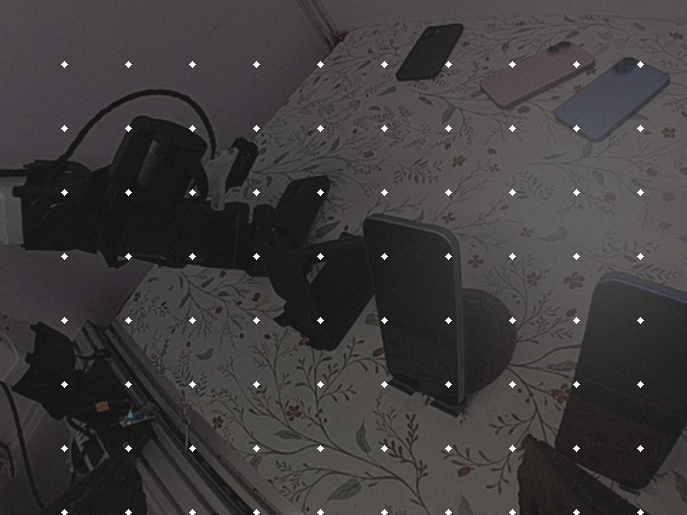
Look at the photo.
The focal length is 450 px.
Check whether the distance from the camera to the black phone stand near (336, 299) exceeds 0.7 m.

No.

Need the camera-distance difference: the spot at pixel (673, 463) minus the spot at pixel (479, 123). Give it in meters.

About -0.270 m.

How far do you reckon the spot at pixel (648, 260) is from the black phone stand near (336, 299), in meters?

About 0.285 m.

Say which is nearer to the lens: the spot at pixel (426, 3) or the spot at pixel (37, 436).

The spot at pixel (37, 436).

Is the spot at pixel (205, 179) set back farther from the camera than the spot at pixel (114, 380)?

No.

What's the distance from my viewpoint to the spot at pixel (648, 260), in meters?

About 0.307 m.

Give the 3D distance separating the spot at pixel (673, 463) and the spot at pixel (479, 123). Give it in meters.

About 0.405 m.

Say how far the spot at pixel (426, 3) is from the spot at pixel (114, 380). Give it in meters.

About 0.768 m.

